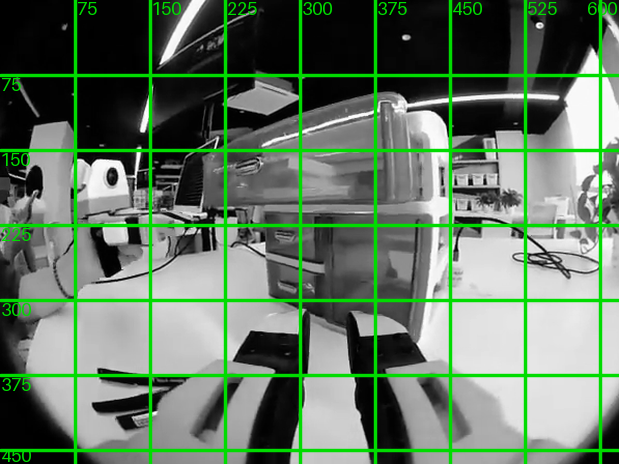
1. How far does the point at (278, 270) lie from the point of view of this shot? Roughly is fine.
12 inches
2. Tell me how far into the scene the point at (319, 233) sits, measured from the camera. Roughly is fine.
9 inches
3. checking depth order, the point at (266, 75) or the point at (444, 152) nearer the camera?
the point at (444, 152)
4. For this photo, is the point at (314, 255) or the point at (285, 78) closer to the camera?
the point at (314, 255)
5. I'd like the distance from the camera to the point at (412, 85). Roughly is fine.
105 inches
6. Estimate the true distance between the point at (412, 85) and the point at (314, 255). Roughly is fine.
149 inches
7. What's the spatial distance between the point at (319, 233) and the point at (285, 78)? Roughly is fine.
136 inches
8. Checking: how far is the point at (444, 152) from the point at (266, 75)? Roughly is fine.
131 inches
